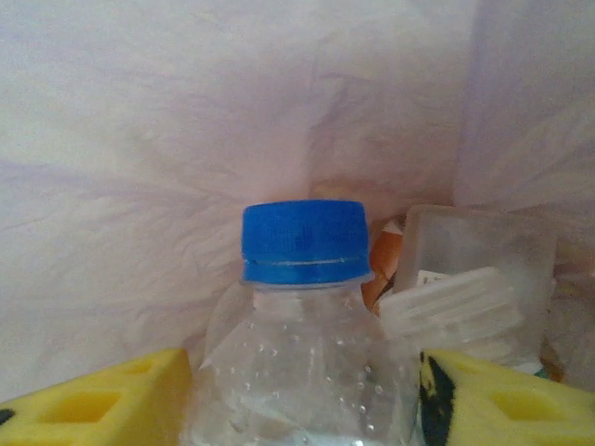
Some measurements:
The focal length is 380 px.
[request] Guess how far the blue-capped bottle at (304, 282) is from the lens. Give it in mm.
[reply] 87 millimeters
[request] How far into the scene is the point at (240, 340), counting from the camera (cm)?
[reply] 8.9 centimeters
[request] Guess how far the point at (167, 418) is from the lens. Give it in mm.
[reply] 79 millimeters
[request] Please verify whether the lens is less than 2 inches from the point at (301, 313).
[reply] no
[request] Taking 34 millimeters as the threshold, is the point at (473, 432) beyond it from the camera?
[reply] yes
